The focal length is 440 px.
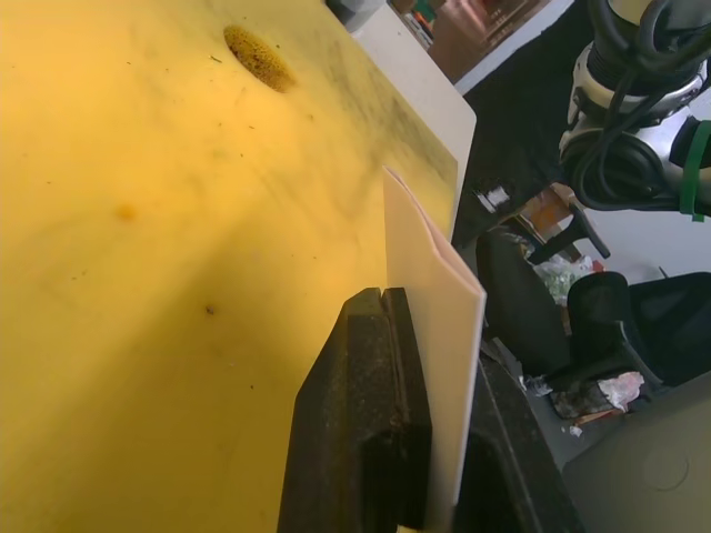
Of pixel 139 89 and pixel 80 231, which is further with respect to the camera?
pixel 139 89

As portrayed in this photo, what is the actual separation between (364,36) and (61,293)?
1.303 feet

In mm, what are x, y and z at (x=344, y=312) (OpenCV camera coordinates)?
(-2, 8, 79)

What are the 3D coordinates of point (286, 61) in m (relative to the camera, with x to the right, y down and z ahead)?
(-0.038, -0.115, 0.242)

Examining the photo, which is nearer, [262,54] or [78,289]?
[78,289]

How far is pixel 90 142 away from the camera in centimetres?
12.9

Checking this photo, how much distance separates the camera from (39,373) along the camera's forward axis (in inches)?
3.64

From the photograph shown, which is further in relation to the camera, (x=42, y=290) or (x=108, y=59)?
(x=108, y=59)

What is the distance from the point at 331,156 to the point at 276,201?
0.201ft

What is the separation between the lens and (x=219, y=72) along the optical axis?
19.2 centimetres

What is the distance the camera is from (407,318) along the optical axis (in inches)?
2.89

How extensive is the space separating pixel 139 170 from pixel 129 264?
0.035 metres

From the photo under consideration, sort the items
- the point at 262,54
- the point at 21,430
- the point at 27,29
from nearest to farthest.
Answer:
1. the point at 21,430
2. the point at 27,29
3. the point at 262,54

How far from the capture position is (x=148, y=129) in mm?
147

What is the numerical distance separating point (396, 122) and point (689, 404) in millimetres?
235

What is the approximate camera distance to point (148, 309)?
116mm

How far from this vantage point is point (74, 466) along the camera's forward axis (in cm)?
8.9

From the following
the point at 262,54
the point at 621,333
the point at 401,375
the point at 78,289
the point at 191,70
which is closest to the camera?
the point at 401,375

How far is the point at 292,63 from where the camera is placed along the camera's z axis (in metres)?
0.247

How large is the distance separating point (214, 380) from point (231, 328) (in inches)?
0.69

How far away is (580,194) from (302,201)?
0.217m

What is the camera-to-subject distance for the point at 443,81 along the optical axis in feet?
1.796

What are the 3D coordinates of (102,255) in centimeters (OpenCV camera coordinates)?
(-6.6, -0.3, 11.5)
